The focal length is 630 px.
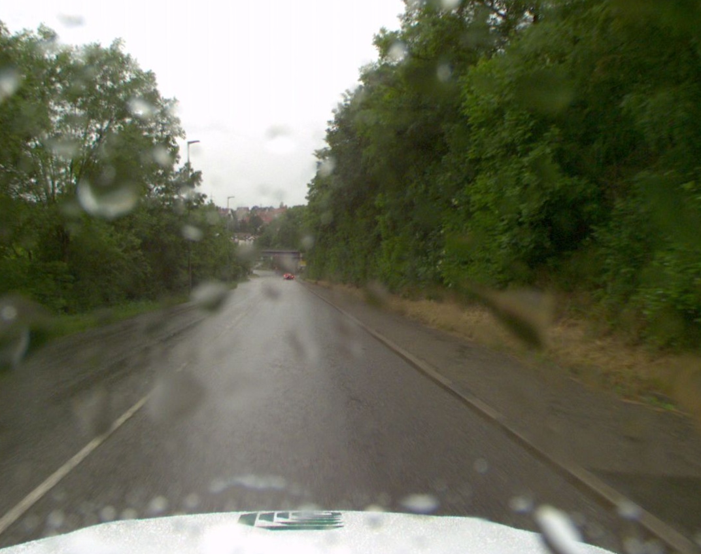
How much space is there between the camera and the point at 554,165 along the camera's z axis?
12.4 m

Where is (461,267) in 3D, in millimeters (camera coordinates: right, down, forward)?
(3110, -275, 18840)

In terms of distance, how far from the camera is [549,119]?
45.2 feet

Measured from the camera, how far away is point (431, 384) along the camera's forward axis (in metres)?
8.73

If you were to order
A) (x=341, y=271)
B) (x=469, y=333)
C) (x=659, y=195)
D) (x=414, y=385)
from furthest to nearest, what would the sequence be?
(x=341, y=271)
(x=469, y=333)
(x=659, y=195)
(x=414, y=385)

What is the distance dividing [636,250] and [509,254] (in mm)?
5207

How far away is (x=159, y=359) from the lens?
11240mm

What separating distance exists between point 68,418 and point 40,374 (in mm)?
3371

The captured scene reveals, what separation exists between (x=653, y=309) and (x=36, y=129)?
43.9ft

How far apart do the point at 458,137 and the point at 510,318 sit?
5.38 m

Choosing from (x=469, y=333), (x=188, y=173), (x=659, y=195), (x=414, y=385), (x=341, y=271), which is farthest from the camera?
(x=341, y=271)

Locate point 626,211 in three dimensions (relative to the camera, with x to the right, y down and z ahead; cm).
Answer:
(408, -98, 1009)

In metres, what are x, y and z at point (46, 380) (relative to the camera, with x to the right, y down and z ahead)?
(-4.46, 1.50, 8.81)

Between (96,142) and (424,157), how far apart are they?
1321cm

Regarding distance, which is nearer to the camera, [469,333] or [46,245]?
[469,333]

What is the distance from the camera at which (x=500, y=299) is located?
1610 centimetres

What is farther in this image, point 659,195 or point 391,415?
point 659,195

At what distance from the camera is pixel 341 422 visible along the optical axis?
6575mm

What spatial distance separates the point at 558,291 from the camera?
1384cm

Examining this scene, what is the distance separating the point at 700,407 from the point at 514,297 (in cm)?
829

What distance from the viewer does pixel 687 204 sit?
8195 millimetres

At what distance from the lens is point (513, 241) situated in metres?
14.6

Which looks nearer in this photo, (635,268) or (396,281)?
(635,268)
